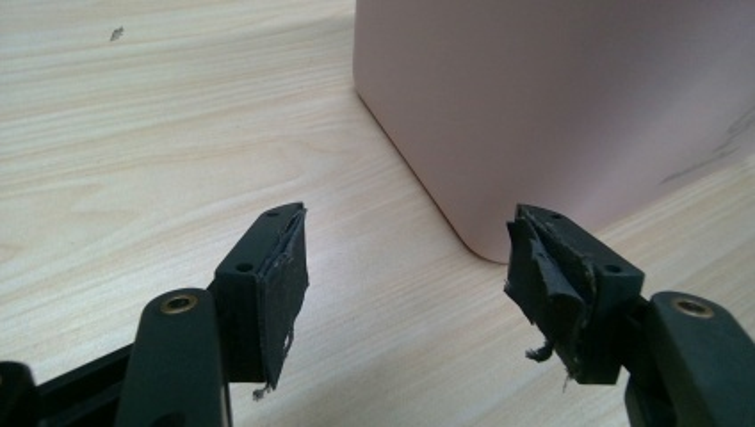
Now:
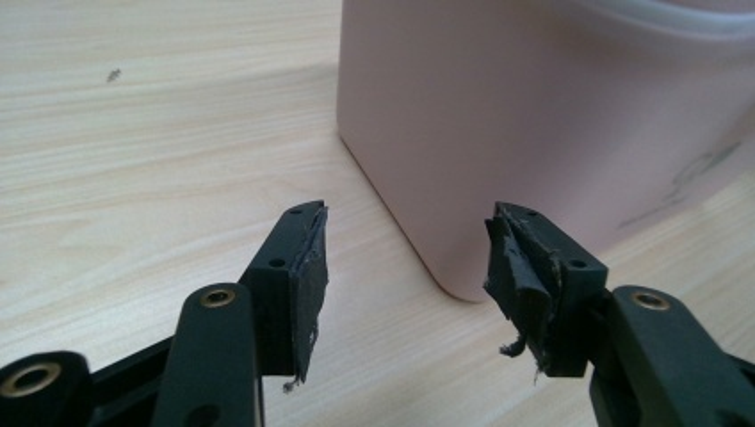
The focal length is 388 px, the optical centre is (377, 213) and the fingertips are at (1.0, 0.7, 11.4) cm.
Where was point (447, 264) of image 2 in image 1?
[475, 225]
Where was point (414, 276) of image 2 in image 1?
[440, 237]
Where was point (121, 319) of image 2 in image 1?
[142, 284]
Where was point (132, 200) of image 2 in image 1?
[145, 163]
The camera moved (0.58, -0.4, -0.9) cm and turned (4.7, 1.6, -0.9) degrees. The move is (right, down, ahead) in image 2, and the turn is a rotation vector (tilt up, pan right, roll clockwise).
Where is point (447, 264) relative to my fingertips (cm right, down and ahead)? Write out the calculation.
In image 1: (475, 225)
Lens distortion: small
With the camera's turn undone = (475, 225) rotated by (-4.7, -1.6, 0.9) degrees = (464, 258)
Parallax in x = 464 - 447 = 17 px
Pixels from centre = 464 - 377 = 87 px
Depth = (focal length * move right - pixels from centre * move ahead) / parallax = (388 * 0.58 - 87 * (-0.9)) / 17 = (225.04 - (-78.3)) / 17 = 303.34 / 17 = 17.8 cm
Right of the camera = (x - centre x) * depth / focal length = (447 - 377) * 17.8 / 388 = 3.2 cm
Down from the camera = (y - centre y) * depth / focal length = (264 - 213) * 17.8 / 388 = 2.3 cm
Offset = (right, down, depth) - fingertips = (3.2, 2.3, 17.8) - (1.0, 0.7, 11.4) = (2.2, 1.6, 6.4) cm
Between the fingers? no
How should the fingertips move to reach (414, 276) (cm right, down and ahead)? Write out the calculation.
In image 1: (440, 237)
Lens distortion: small
With the camera's turn undone = (440, 237) rotated by (-4.7, -1.6, 0.9) degrees = (429, 270)
Parallax in x = 429 - 414 = 15 px
Pixels from centre = 429 - 377 = 52 px
Depth = (focal length * move right - pixels from centre * move ahead) / parallax = (388 * 0.58 - 52 * (-0.9)) / 15 = (225.04 - (-46.8)) / 15 = 271.84 / 15 = 18.1 cm
Right of the camera = (x - centre x) * depth / focal length = (414 - 377) * 18.1 / 388 = 1.7 cm
Down from the camera = (y - centre y) * depth / focal length = (276 - 213) * 18.1 / 388 = 2.9 cm
Offset = (right, down, depth) - fingertips = (1.7, 2.9, 18.1) - (1.0, 0.7, 11.4) = (0.7, 2.2, 6.7) cm
Between the fingers? no
